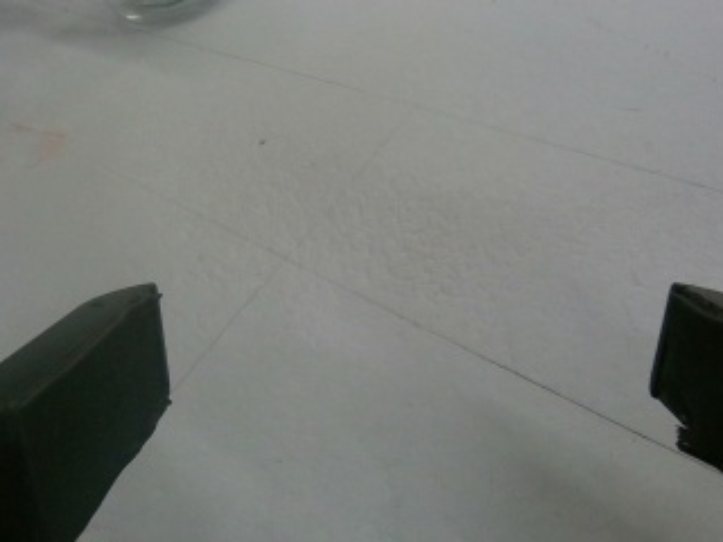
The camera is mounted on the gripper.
depth of the spot at x=681, y=23 (m) = 0.221
far object the spot at x=211, y=213 vs the spot at x=441, y=495 = spot at x=211, y=213
distance camera to the spot at x=188, y=206 (m) = 0.203
lens-to-spot at x=525, y=107 distance (m) = 0.205
the spot at x=84, y=256 depth estimate (m) = 0.196
the spot at x=188, y=206 ↔ the spot at x=84, y=256 distance (m) = 0.045
the spot at x=197, y=254 observed depth (m) = 0.187
